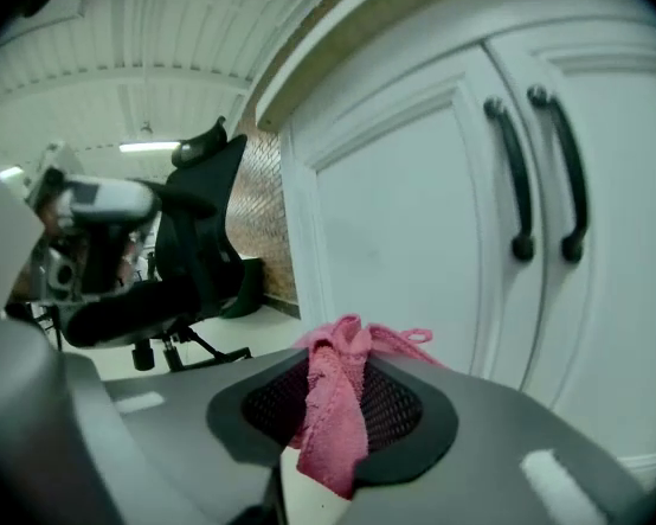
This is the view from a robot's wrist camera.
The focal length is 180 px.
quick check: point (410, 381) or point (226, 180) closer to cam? Point (410, 381) is in front.
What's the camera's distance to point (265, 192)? Approximately 61.0 inches.
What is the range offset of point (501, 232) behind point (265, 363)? Around 1.0 inches deeper.
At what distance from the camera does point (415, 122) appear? Roughly 5.3 inches from the viewpoint.
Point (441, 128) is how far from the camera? Its depth is about 4.7 inches.
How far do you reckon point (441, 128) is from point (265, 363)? I get 8.4 inches.
